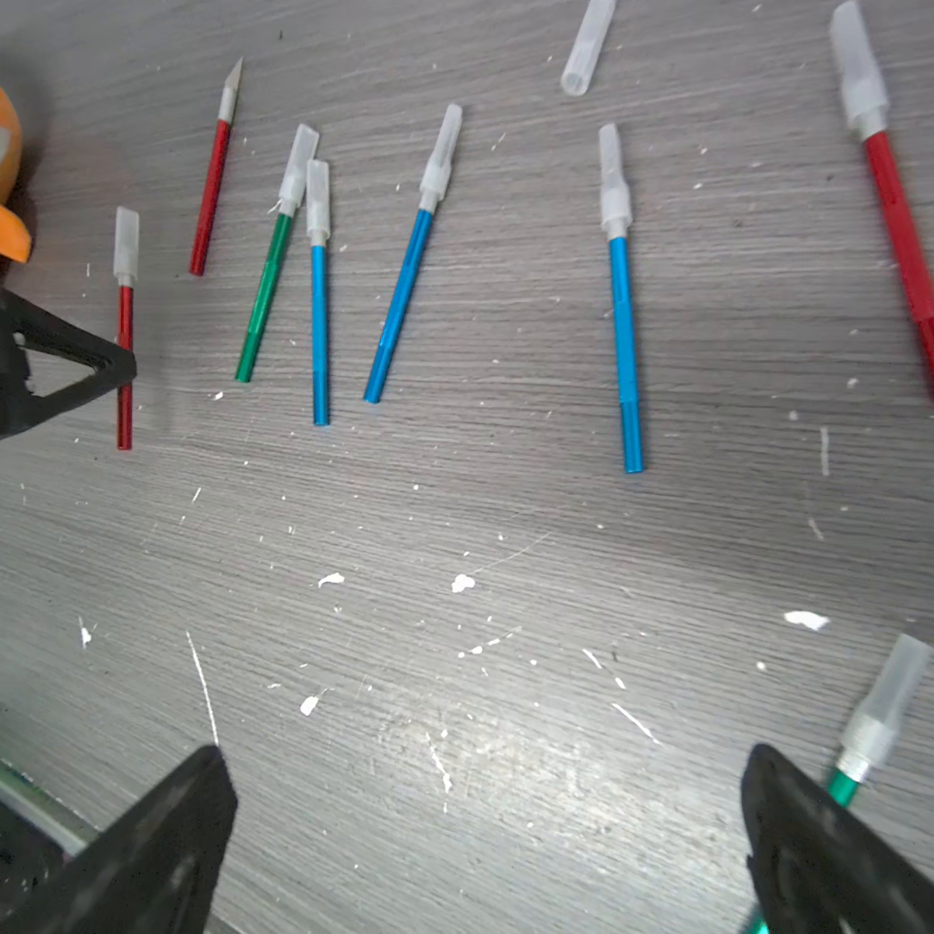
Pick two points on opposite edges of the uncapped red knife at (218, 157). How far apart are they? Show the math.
True size: about 13.7 cm
Opposite edges: (196, 276), (236, 63)
Apparent size = sqrt((236 - 196)^2 + (276 - 63)^2) = 217 px
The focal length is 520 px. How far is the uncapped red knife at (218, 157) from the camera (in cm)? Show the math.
Depth = focal length * true size / apparent size = 520 * 13.7 / 217 = 32.8 cm
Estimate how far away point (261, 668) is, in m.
0.288
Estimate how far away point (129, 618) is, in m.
0.336
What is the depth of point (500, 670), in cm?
23.2
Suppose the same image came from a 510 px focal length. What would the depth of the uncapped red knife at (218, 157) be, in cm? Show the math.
Depth = focal length * true size / apparent size = 510 * 13.7 / 217 = 32.2 cm
